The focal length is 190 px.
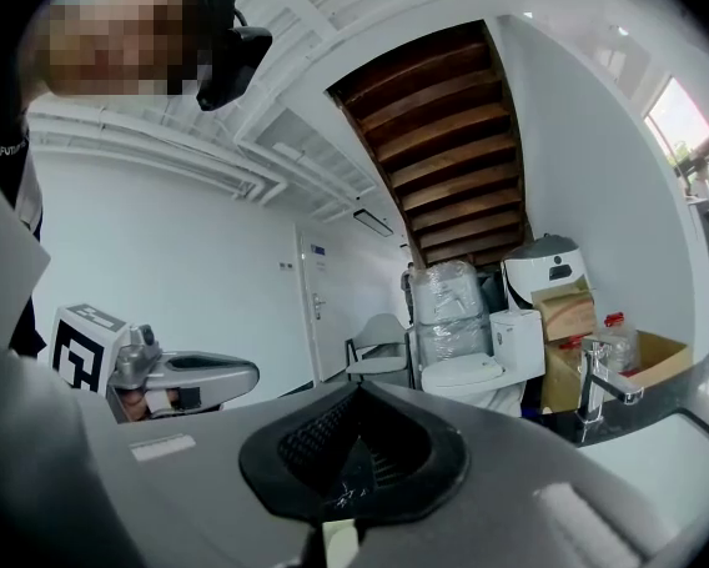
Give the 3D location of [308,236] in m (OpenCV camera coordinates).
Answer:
(-0.646, -0.676, 2.617)

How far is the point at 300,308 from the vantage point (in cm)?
227.0

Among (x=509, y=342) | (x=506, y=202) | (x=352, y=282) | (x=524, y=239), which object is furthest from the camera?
(x=352, y=282)

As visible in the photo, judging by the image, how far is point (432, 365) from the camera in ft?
3.62

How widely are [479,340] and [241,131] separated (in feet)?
7.74

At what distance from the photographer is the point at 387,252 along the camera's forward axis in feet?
15.12

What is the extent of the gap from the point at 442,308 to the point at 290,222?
2.11m

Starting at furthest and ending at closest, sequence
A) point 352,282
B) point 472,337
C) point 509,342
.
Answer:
point 352,282 > point 472,337 > point 509,342

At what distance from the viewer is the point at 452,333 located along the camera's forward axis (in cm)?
125.2

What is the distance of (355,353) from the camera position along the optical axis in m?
1.55

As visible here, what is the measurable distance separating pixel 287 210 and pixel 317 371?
2.15m

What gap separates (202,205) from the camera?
1.50 m

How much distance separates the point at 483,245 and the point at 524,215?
0.59 metres

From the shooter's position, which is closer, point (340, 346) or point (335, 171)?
point (335, 171)

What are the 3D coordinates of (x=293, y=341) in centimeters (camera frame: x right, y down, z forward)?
(-70.3, 66.3, 208.4)

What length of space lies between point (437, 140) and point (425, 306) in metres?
1.39

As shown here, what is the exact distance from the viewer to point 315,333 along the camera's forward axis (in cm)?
233.4

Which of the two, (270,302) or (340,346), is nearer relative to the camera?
(270,302)

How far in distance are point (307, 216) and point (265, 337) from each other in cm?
179.1

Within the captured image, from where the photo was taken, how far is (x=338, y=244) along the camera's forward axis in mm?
3138

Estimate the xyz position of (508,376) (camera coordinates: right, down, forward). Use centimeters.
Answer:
(76.8, 45.5, 72.4)

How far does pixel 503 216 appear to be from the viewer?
169.3 centimetres

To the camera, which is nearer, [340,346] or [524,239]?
[524,239]
